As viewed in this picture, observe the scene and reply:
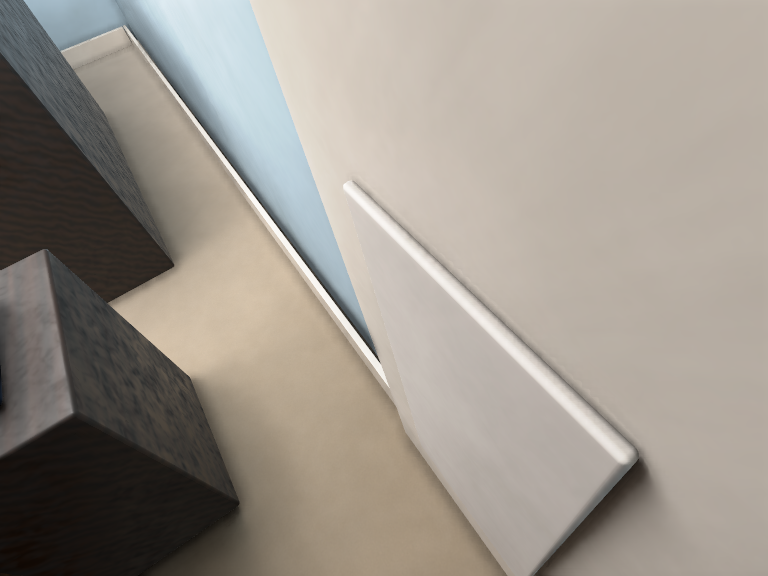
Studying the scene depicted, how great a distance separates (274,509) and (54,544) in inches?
18.25

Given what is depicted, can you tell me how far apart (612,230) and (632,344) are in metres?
0.056

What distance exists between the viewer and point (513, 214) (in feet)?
0.707

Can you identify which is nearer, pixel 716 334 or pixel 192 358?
pixel 716 334

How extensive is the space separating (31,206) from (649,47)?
169.4 centimetres

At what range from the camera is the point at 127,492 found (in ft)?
2.907

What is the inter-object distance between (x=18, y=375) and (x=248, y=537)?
0.662 metres

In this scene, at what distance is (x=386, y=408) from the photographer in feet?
4.180

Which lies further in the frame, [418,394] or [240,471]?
[240,471]

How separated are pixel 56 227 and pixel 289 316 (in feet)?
2.571

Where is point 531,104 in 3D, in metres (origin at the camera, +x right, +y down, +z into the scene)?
(0.054, -0.068, 0.167)

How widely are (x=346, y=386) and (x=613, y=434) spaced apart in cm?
114.3

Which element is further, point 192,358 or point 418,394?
point 192,358

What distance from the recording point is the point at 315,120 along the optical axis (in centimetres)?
40.5

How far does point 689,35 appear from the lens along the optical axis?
0.110 metres

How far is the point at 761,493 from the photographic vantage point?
0.173 meters

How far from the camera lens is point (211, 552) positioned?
1.122m

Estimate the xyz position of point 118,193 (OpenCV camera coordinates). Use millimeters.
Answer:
(-893, -318, 1523)

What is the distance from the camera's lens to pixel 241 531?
114.0 cm

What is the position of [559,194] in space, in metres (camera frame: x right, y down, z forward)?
(0.070, -0.037, 0.180)

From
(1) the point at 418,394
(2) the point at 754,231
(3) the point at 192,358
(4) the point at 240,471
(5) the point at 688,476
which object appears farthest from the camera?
(3) the point at 192,358

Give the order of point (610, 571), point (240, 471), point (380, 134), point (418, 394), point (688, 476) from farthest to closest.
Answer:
1. point (240, 471)
2. point (418, 394)
3. point (610, 571)
4. point (380, 134)
5. point (688, 476)

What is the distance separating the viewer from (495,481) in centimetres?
51.0
